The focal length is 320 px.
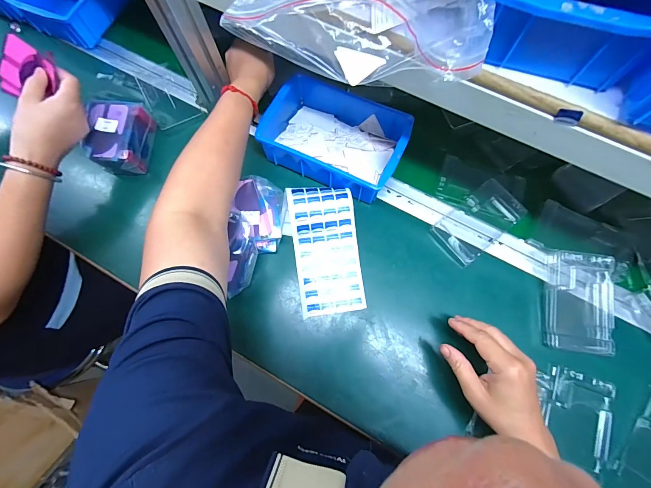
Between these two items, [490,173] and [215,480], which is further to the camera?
[490,173]

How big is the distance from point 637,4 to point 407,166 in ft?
0.93

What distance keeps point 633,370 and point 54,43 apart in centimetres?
105.2

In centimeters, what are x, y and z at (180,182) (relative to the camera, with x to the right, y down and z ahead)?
(-15.6, -6.6, 34.3)

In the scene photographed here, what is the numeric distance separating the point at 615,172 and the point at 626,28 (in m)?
0.13

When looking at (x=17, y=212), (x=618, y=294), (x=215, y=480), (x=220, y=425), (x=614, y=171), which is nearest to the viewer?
(x=215, y=480)

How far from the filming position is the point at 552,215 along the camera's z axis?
47.1cm

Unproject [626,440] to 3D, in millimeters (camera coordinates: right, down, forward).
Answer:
(366, 239, 388)

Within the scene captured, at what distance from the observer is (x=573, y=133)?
28.2 centimetres

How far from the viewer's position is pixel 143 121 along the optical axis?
1.656 ft

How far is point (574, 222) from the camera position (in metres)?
0.47

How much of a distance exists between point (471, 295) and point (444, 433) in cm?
18.1

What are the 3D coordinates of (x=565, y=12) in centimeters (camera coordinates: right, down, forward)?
(16.3, -15.7, 21.6)

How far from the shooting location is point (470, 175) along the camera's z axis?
0.50 metres

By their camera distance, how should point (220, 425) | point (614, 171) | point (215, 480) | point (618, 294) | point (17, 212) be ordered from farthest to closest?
point (618, 294), point (17, 212), point (614, 171), point (220, 425), point (215, 480)

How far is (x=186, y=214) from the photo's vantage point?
33.1 centimetres

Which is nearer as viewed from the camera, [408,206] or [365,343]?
[365,343]

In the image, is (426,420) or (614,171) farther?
(426,420)

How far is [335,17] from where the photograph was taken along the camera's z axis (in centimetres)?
28.9

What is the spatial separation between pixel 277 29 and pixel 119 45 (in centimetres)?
49.3

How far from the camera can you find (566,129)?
284 millimetres

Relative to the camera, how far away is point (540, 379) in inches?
16.17

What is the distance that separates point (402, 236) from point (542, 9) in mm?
297
